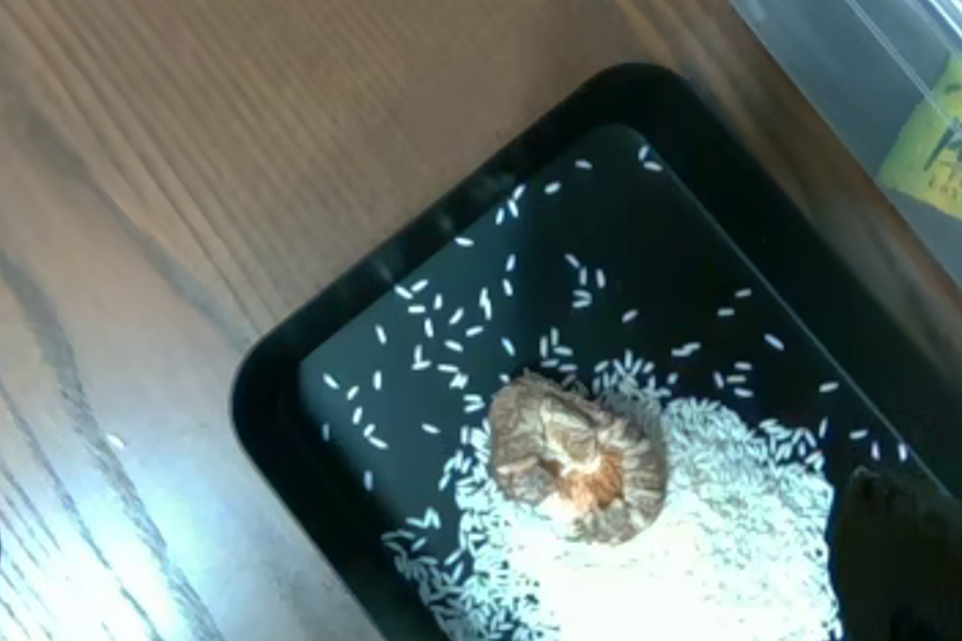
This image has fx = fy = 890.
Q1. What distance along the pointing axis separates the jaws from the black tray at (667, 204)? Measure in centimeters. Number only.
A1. 22.6

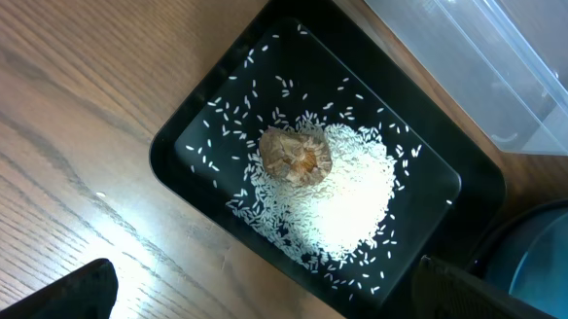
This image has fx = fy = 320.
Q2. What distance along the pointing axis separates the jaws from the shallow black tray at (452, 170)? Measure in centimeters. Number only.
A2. 21.0

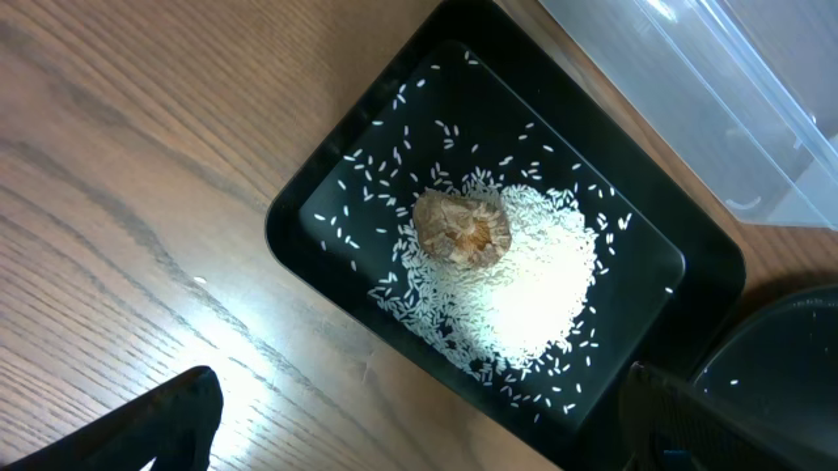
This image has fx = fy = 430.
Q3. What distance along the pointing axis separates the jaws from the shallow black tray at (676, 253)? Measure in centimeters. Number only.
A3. 21.0

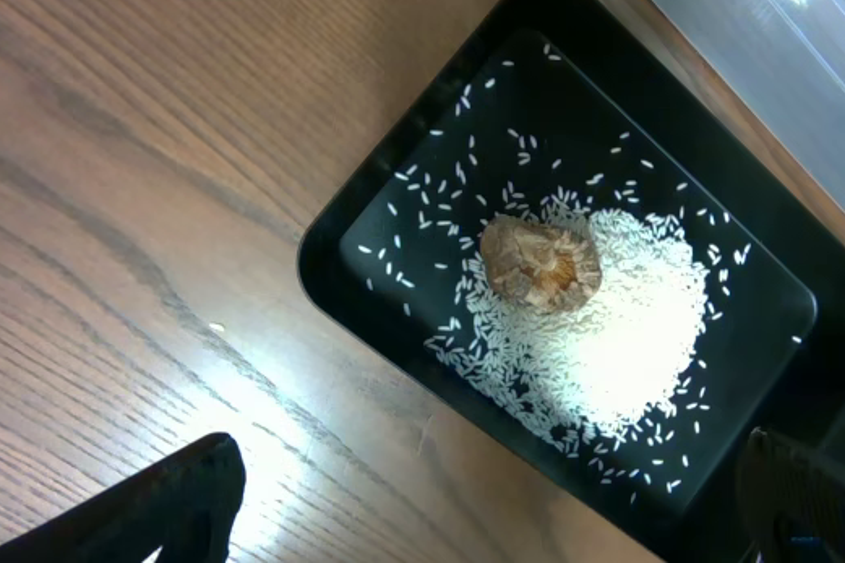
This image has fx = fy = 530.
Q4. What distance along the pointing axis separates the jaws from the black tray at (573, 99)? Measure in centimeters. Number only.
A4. 22.3

